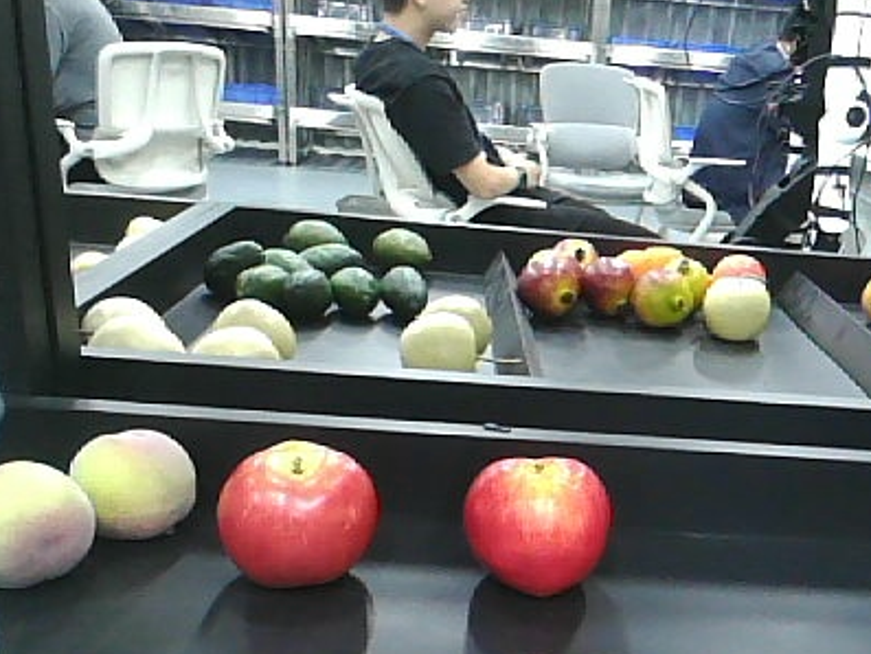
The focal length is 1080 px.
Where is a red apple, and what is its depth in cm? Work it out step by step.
Location: (297, 508)
Opposite edges: (218, 514), (378, 514)
Size in the image = 378 - 218 = 160 px
True size ≈ 10.0 cm
Depth = focal length * true size / size in the image = 1080 * 10.0 / 160 = 67.5 cm
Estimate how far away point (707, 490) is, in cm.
84.3
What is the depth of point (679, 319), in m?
1.41
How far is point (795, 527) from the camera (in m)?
0.86
